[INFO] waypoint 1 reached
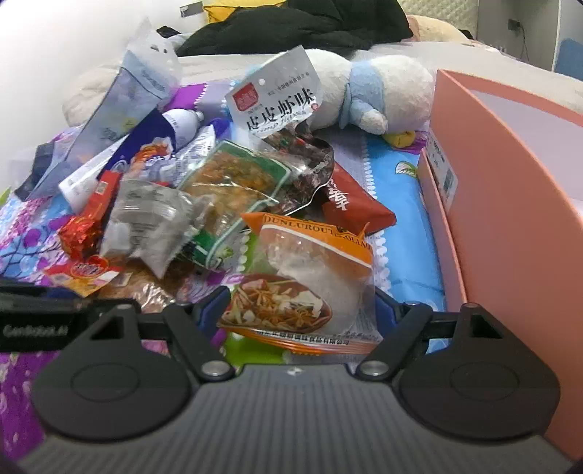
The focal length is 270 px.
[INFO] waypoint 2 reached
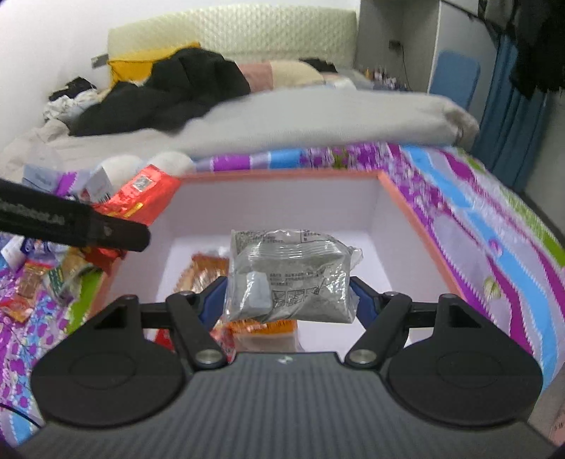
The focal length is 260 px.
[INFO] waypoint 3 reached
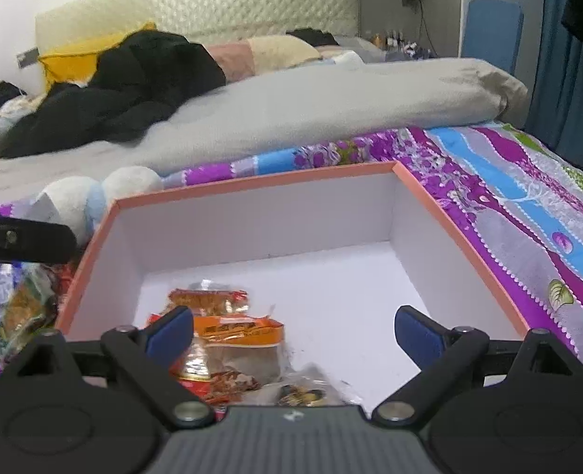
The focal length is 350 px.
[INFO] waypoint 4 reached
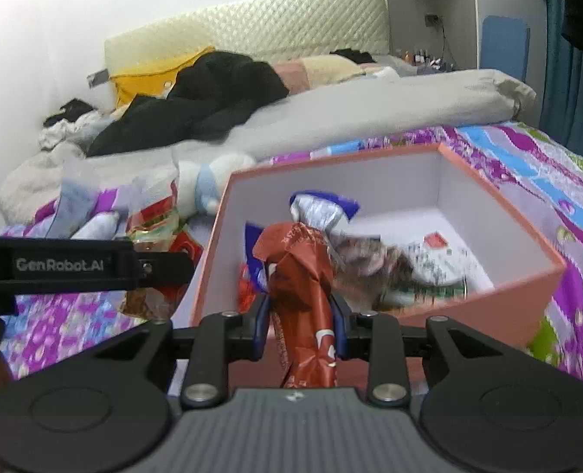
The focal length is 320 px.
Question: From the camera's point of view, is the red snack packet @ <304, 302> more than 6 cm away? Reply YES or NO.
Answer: YES

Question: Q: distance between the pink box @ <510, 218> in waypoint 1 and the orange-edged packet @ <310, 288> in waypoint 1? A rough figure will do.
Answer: 10 cm

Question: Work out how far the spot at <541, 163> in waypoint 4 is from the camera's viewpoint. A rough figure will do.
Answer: 57 cm

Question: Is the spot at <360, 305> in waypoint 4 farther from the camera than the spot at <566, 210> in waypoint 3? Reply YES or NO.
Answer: NO

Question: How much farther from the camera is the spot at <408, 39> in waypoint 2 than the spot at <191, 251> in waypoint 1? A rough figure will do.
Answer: 130 cm

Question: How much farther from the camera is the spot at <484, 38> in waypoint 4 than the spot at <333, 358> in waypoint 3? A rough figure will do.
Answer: 103 cm

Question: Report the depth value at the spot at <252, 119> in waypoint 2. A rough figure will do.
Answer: 67 cm

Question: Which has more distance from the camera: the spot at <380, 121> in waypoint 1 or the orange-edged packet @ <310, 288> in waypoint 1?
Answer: the spot at <380, 121> in waypoint 1

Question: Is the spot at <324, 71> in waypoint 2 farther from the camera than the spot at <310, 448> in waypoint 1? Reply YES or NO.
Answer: YES

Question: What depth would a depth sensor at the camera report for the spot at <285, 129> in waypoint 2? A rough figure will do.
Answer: 60 cm

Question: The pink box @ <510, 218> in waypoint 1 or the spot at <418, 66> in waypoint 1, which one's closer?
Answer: the pink box @ <510, 218> in waypoint 1

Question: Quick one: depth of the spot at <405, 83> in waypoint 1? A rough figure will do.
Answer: 25 cm

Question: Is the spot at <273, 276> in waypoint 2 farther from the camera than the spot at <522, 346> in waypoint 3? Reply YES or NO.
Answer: YES

